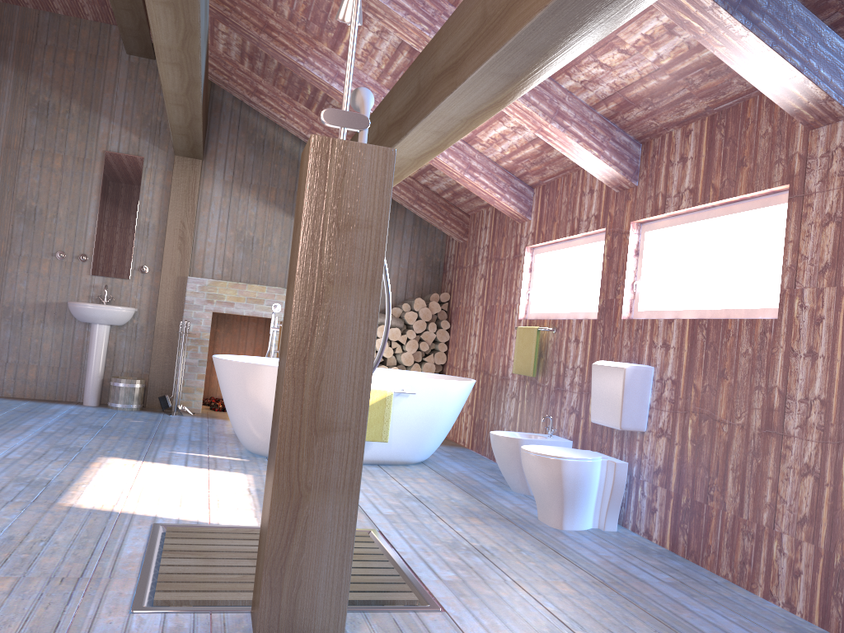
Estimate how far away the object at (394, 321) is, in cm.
741.6
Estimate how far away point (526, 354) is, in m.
5.384
